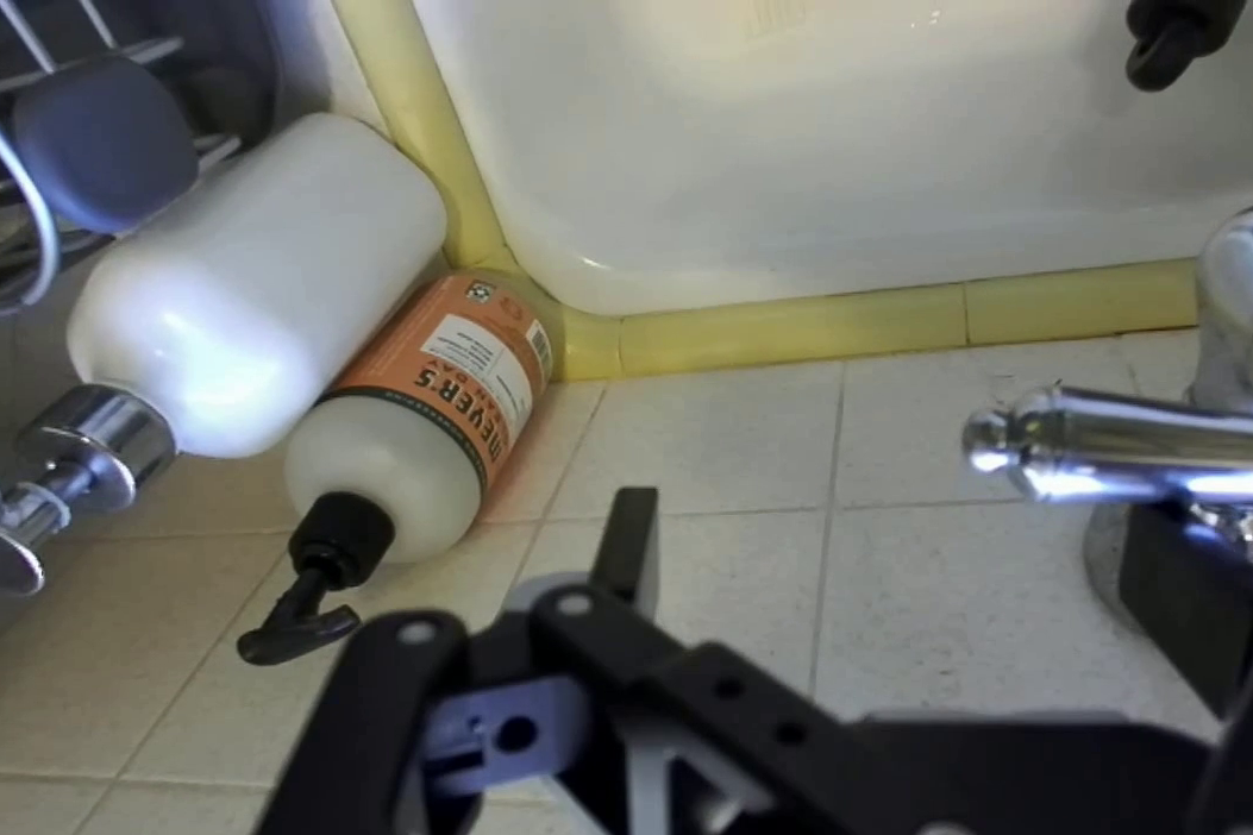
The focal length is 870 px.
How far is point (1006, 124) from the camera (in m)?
0.34
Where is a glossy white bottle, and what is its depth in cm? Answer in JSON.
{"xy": [236, 299], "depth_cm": 25.7}
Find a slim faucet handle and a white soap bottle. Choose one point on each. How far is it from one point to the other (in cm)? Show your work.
Slim faucet handle: at (1087, 447), depth ≈ 13.9 cm
White soap bottle: at (405, 438), depth ≈ 29.1 cm
Difference in the image plane ≈ 16.4 cm
Depth difference = 29.1 - 13.9 = 15.2 cm
Total distance = √(difference in the image plane² + depth difference²) = √(16.4² + 15.2²) = 22.4 cm
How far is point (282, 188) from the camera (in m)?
0.29
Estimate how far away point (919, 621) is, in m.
0.26
